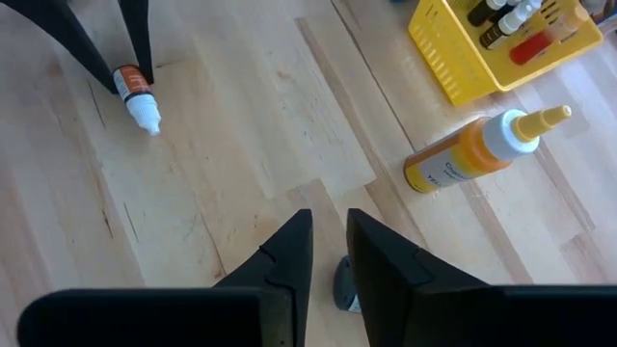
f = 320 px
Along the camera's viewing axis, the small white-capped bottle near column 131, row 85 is 20 centimetres out.
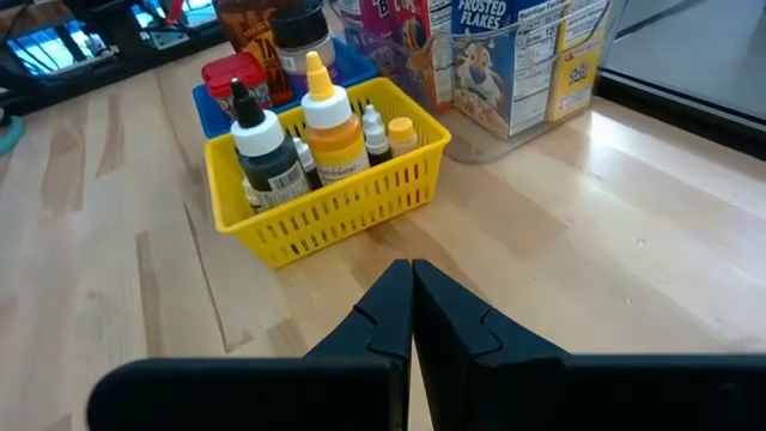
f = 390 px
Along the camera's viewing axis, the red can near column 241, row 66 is 32 centimetres out.
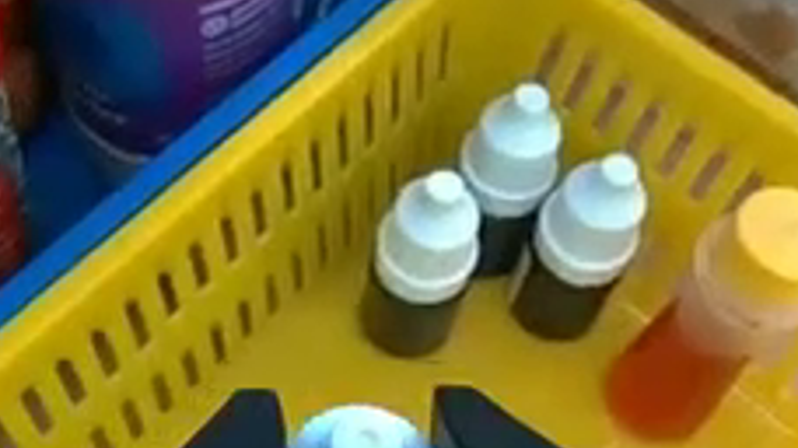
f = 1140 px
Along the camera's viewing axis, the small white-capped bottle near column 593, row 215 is 19 centimetres out.
